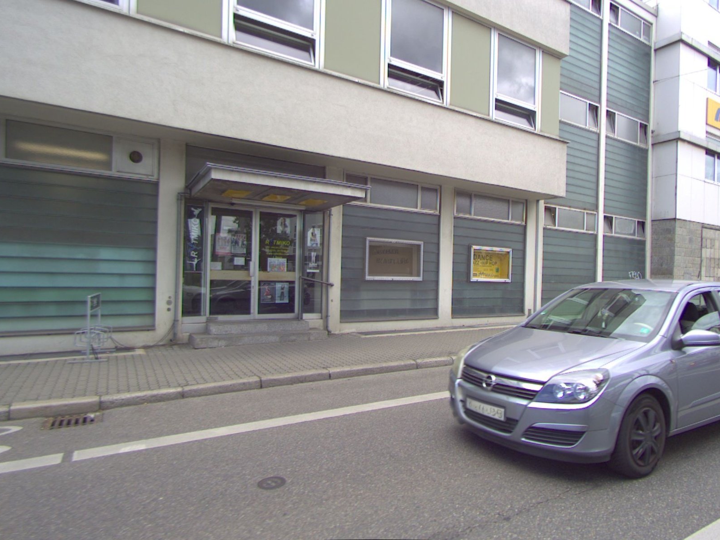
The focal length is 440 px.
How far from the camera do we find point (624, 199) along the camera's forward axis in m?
16.3

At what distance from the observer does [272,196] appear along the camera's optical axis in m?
8.82

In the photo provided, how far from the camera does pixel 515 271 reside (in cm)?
1345

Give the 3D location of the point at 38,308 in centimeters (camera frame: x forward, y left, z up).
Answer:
(759, 530, -61)

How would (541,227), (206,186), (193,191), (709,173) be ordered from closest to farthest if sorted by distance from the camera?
1. (206,186)
2. (193,191)
3. (541,227)
4. (709,173)

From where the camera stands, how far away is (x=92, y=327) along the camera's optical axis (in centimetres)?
748

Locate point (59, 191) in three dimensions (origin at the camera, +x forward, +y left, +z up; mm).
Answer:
(7695, 5046, 1260)

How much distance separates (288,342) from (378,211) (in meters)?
3.96

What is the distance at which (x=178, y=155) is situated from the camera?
28.0 ft

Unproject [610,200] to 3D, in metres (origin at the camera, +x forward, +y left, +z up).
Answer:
(15.83, -9.17, 2.46)

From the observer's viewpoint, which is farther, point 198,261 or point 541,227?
point 541,227

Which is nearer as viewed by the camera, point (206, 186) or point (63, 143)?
point (206, 186)

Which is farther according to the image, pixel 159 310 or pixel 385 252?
pixel 385 252

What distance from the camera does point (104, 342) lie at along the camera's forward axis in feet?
26.1

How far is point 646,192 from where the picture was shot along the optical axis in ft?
55.3

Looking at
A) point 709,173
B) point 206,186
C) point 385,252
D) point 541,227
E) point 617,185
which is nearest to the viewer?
point 206,186

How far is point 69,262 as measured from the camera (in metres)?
7.81

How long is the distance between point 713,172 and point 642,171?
489cm

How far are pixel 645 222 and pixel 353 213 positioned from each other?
13056mm

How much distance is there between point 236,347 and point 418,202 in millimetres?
5850

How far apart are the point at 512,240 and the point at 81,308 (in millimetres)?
10998

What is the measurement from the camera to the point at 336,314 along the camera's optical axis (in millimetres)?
10208

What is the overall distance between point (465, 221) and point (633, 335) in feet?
28.1
